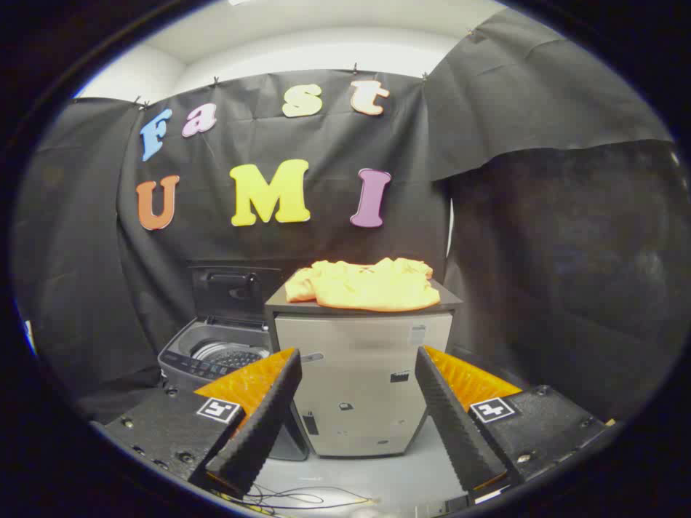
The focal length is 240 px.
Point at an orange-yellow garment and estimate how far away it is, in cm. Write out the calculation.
Position in the image: (366, 283)
Edge pixels: (283, 285), (432, 285)
Span in the image = 432 − 283 = 149 px
Real span ≈ 30.5 cm
Distance from the camera = focal length × real span / span in the image = 240 × 30.5 / 149 = 49.1 cm
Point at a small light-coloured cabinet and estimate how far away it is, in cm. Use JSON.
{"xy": [363, 388], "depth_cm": 40.8}
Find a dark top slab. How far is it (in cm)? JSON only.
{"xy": [443, 303], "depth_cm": 40.7}
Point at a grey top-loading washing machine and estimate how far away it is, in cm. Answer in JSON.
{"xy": [209, 354], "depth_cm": 57.9}
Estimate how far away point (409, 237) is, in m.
1.014
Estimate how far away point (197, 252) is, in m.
0.934
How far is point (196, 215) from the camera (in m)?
0.896
